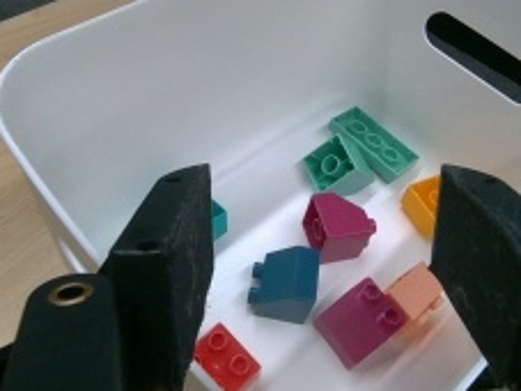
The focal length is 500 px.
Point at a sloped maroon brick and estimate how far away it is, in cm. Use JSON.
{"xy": [340, 226], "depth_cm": 28.8}
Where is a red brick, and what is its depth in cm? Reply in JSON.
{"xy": [228, 355], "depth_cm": 25.1}
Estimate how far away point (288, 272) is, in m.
0.27
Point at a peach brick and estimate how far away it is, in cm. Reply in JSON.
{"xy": [418, 288], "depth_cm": 27.0}
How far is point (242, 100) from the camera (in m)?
0.31
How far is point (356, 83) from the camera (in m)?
0.37
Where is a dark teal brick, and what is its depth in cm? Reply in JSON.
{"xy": [283, 284], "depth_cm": 26.4}
